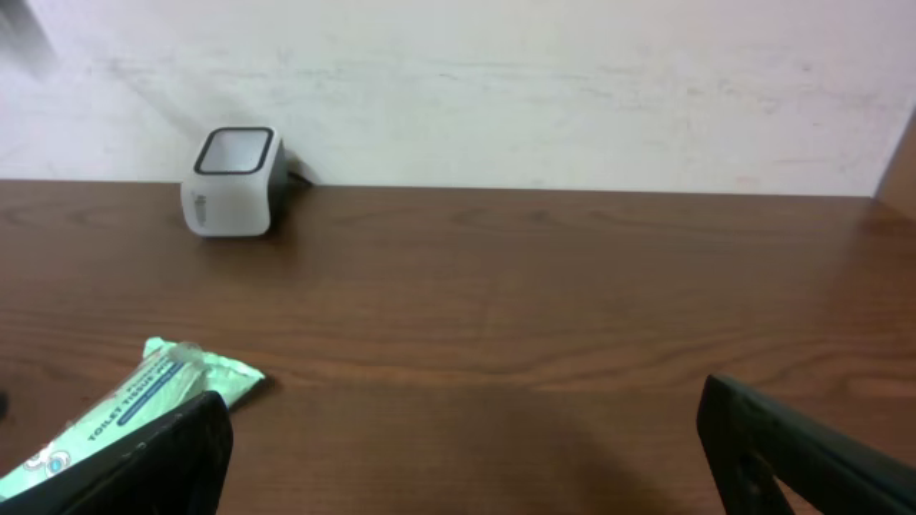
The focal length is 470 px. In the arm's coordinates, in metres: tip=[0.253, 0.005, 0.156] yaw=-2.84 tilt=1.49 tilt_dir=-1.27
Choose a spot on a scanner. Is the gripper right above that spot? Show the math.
Scanner: at (234, 180)
Where the gripper would land: below the image
Error right in the image: about -0.221 m
Error up in the image: about 0.371 m
Image right, in the arm's axes = (cos(yaw), sin(yaw)) = (cos(-2.84), sin(-2.84)) = (-0.955, -0.297)
Image up, in the arm's axes = (-sin(yaw), cos(yaw)) = (0.297, -0.955)
Move = error right * image right + error up * image up = -0.221 * (-0.955, -0.297) + 0.371 * (0.297, -0.955) = (0.321, -0.289) m
Target = tip + move = (0.253, 0.005) + (0.321, -0.289) = (0.574, -0.284) m
Length of the move = sqrt(0.321^2 + (-0.289)^2) = 0.432 m
Lined up (within 0.02 m)? 0.432 >= 0.02, so no
